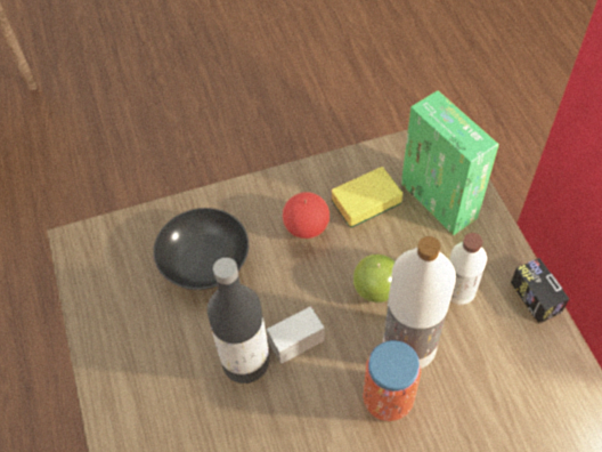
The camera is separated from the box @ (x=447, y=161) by 4.1 feet.
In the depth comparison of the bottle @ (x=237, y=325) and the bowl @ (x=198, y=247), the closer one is the bottle.
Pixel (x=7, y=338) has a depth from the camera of 6.7 feet.
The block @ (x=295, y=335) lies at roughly 4.1 feet from the camera.
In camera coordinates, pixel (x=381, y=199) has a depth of 4.6 feet.
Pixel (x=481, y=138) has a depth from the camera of 4.0 feet.
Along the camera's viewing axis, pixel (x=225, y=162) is 7.6 feet out.
